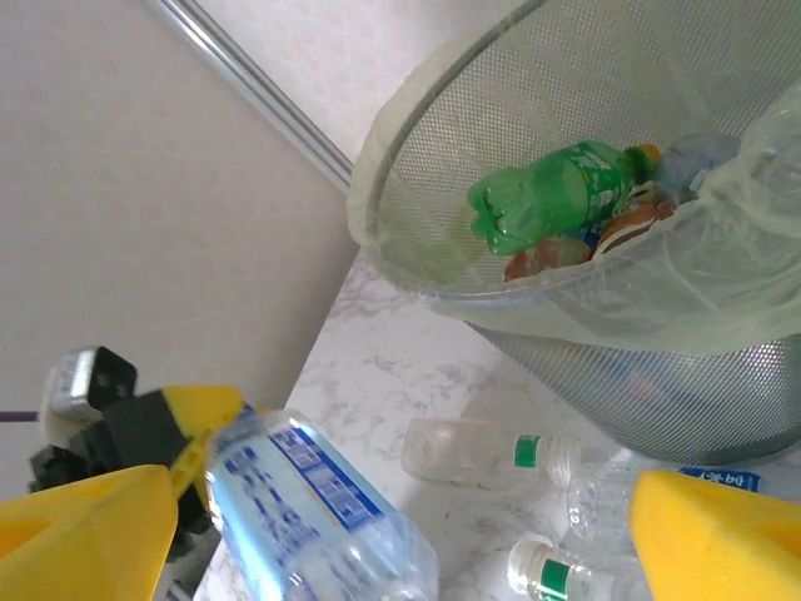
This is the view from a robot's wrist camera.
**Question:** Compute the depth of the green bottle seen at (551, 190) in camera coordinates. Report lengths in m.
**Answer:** I'd say 0.346 meters.

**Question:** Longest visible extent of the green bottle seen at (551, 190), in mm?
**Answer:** Roughly 154 millimeters.

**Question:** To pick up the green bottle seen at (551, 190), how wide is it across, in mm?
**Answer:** About 64 millimeters across.

